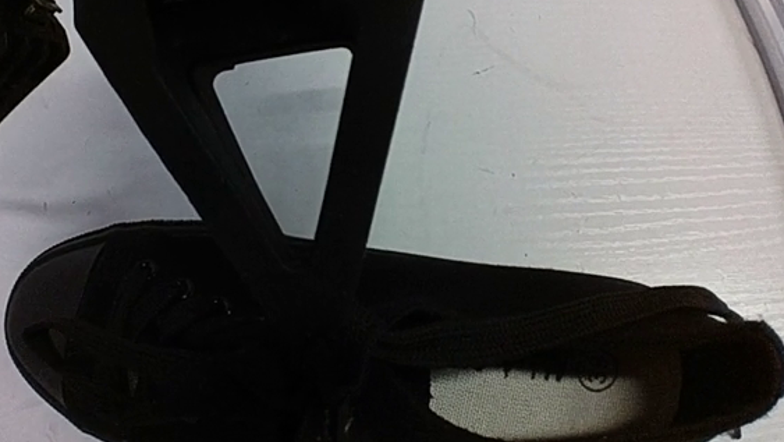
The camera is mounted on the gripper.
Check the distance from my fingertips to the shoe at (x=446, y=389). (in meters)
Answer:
0.048 meters
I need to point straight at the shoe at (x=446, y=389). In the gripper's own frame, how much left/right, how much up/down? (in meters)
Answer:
0.031 meters right, 0.027 meters down
